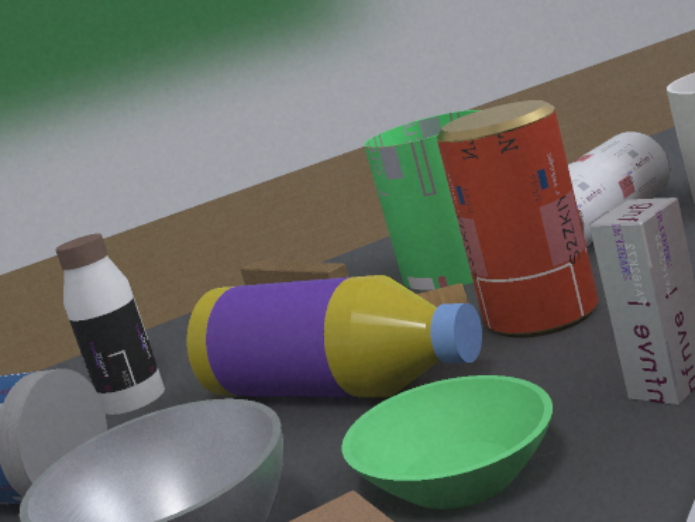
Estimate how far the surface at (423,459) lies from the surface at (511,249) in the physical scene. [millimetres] 143
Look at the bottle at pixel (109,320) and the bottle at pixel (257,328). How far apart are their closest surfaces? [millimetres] 59
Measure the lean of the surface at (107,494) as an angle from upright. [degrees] 31
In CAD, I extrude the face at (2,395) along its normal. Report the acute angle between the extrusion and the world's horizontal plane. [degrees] 67
